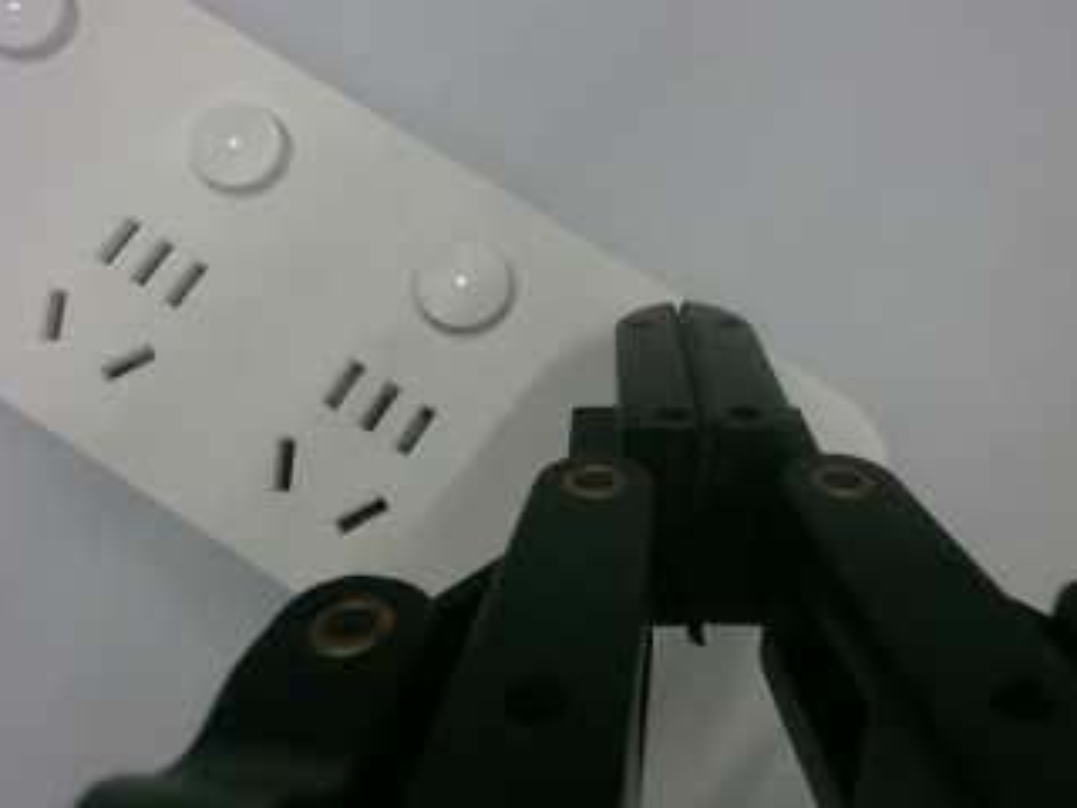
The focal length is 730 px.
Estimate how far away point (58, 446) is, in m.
0.135
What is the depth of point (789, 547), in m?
0.073
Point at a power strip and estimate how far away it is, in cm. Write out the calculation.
Position in the image: (250, 254)
Opposite edges: (106, 466), (331, 90)
Size in the image = sqrt((331 - 106)**2 + (466 - 90)**2) = 438 px
Physical size ~ 6.8 cm
Depth = focal length * physical size / size in the image = 730 * 6.8 / 438 = 11.3 cm
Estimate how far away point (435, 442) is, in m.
0.110
